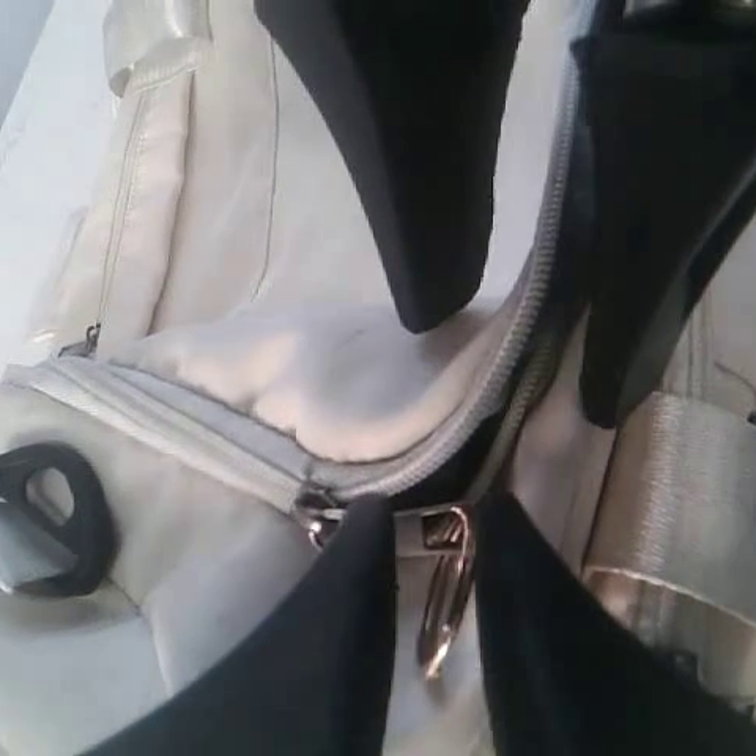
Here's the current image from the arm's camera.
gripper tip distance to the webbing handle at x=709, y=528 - 5.5 centimeters.
